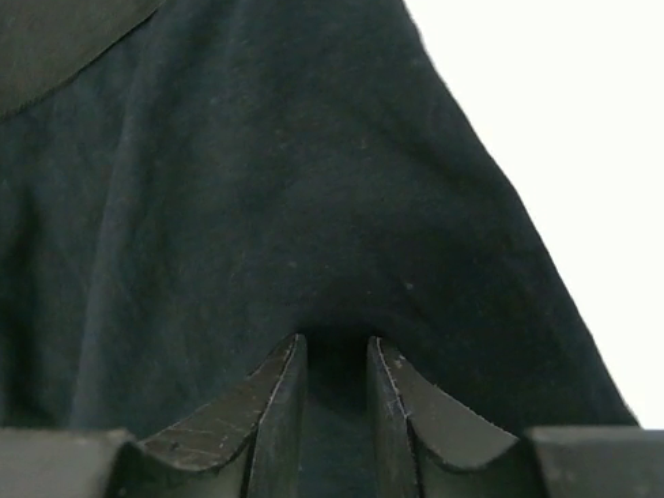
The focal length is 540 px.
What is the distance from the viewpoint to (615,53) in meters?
0.119

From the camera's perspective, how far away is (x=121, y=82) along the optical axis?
5.80 inches

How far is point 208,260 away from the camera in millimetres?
145

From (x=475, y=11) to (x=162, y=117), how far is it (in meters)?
0.082

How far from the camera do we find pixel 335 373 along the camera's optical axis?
14.5 centimetres

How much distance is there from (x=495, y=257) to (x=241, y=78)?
0.078m

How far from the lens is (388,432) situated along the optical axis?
3.10 inches

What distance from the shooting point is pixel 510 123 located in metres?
0.127

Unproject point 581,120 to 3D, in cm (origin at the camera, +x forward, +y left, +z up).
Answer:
(12.5, -5.8, 3.0)

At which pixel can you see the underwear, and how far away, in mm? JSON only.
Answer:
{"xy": [218, 178], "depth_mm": 141}

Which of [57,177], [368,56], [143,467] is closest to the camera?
[143,467]

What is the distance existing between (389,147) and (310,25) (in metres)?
0.035

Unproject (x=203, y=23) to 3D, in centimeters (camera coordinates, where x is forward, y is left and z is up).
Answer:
(13.7, 3.2, 5.7)

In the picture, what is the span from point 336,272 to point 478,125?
0.050 meters

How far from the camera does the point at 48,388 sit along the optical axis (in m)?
0.166

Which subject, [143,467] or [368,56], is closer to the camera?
[143,467]

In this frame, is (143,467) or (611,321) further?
(611,321)

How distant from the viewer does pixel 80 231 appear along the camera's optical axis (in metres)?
0.156
